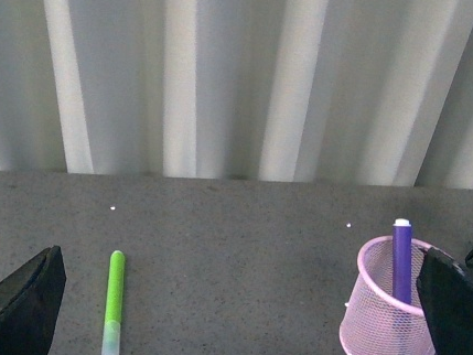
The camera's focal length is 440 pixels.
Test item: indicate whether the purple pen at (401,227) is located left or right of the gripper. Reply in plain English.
For alignment with the purple pen at (401,227), the direction of travel is right.
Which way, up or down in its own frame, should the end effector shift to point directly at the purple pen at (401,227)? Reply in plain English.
For pointing at the purple pen at (401,227), the required vertical shift in the end effector's frame is down.
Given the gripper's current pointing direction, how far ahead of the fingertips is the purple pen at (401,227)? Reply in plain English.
The forward distance from the fingertips along the approach axis to the purple pen at (401,227) is 22.9 centimetres.
